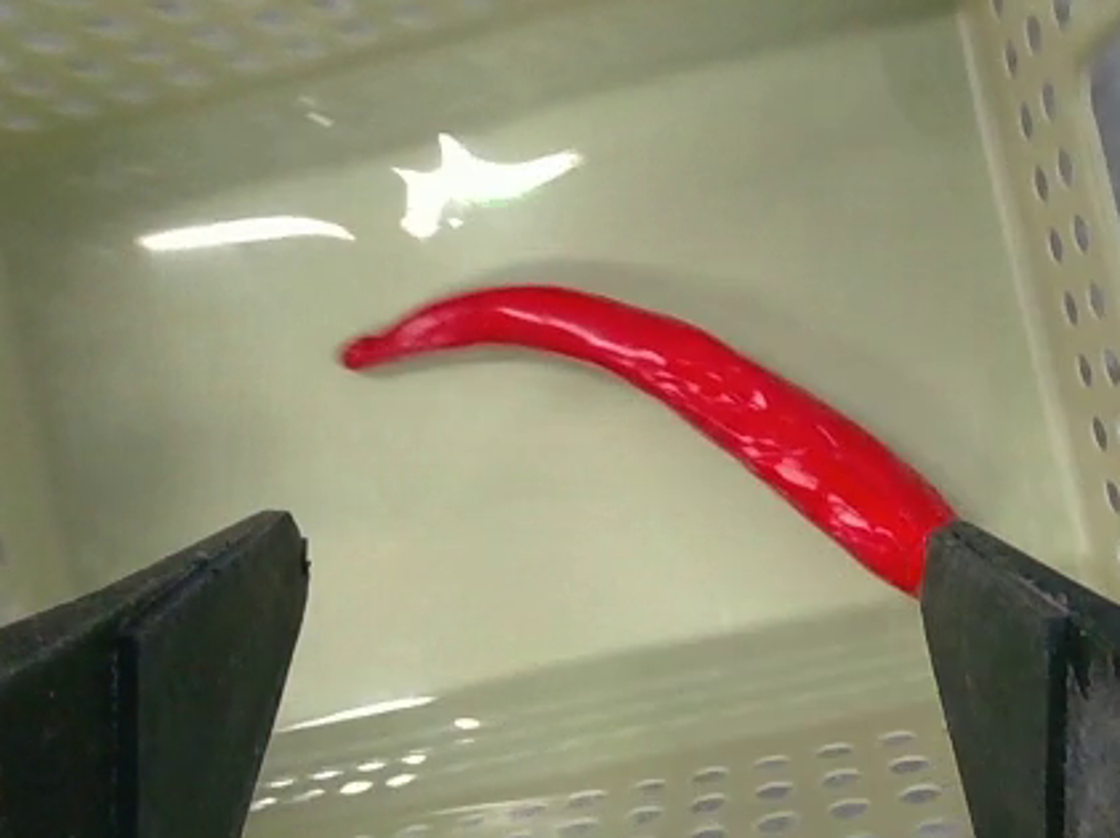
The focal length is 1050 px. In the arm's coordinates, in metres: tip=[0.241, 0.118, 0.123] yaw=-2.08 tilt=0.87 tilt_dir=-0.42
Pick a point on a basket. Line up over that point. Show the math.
Basket: at (730, 59)
Where the gripper would land: (690, 470)
Gap right in the picture ≈ 0.010 m
Gap up in the picture ≈ 0.104 m
Picture right, in the arm's axes = (cos(yaw), sin(yaw)) = (cos(-2.08), sin(-2.08)) = (-0.487, -0.873)
Picture up, in the arm's axes = (-sin(yaw), cos(yaw)) = (0.873, -0.487)
Move = gap right × picture right + gap up × picture up = 0.010 × (-0.487, -0.873) + 0.104 × (0.873, -0.487) = (0.086, -0.059) m
Target = tip + move = (0.241, 0.118) + (0.086, -0.059) = (0.327, 0.059) m
Length of the move = √(0.086² + (-0.059)²) = 0.104 m
Lined up before moving (within 0.02 m)? 0.104 ≥ 0.02, so no
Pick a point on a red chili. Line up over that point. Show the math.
Red chili: at (826, 461)
Where the gripper would land: (690, 470)
Gap right in the picture ≈ 0.033 m
Gap up in the picture ≈ 0.005 m
Picture right, in the arm's axes = (cos(yaw), sin(yaw)) = (cos(-2.08), sin(-2.08)) = (-0.487, -0.873)
Picture up, in the arm's axes = (-sin(yaw), cos(yaw)) = (0.873, -0.487)
Move = gap right × picture right + gap up × picture up = 0.033 × (-0.487, -0.873) + 0.005 × (0.873, -0.487) = (-0.012, -0.031) m
Target = tip + move = (0.241, 0.118) + (-0.012, -0.031) = (0.229, 0.087) m
Length of the move = √((-0.012)² + (-0.031)²) = 0.033 m
Lined up before moving (within 0.02 m)? 0.033 ≥ 0.02, so no
